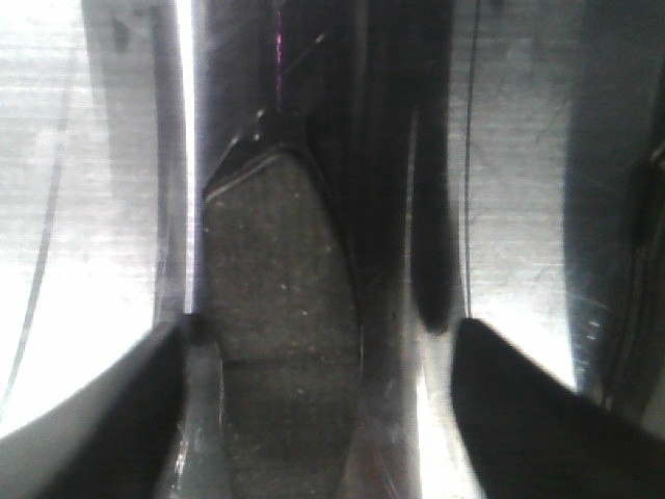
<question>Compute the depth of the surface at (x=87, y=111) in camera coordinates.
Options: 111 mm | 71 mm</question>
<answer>111 mm</answer>
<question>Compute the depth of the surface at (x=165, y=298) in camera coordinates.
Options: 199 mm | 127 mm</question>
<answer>127 mm</answer>
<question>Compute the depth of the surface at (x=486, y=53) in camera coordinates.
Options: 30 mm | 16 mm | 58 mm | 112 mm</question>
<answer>112 mm</answer>
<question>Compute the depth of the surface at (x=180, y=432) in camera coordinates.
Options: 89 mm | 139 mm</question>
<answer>139 mm</answer>
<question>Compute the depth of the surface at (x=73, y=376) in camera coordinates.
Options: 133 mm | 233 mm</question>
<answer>133 mm</answer>
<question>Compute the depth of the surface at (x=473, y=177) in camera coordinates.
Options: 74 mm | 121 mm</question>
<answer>121 mm</answer>
